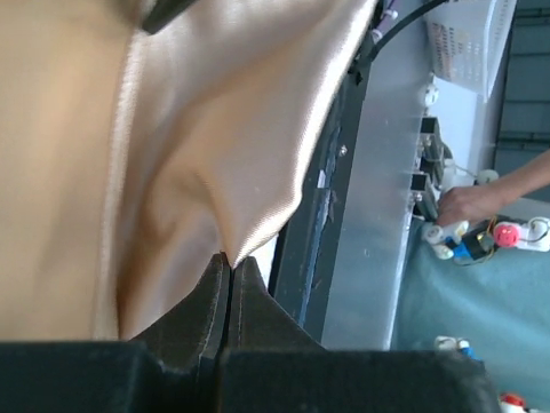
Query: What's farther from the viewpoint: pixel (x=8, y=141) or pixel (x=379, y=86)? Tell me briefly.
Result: Ranking pixel (x=8, y=141) and pixel (x=379, y=86) by depth, the farther comes out as pixel (x=379, y=86).
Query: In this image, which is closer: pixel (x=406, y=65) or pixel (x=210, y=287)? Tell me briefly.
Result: Of pixel (x=406, y=65) and pixel (x=210, y=287), the lower depth value goes to pixel (x=210, y=287).
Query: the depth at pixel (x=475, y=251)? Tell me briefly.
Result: The estimated depth of pixel (x=475, y=251) from the camera is 84.6 cm.
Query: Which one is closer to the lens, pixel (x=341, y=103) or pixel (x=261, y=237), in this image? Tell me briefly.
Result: Between pixel (x=341, y=103) and pixel (x=261, y=237), the one closer to the camera is pixel (x=261, y=237).
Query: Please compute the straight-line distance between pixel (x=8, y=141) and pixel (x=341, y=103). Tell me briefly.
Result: Pixel (x=8, y=141) and pixel (x=341, y=103) are 32.8 cm apart.
